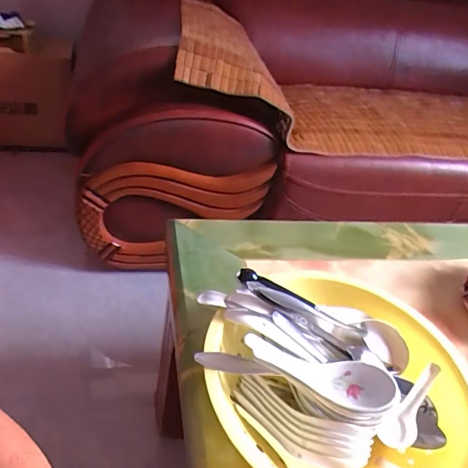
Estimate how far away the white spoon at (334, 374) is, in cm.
38.9
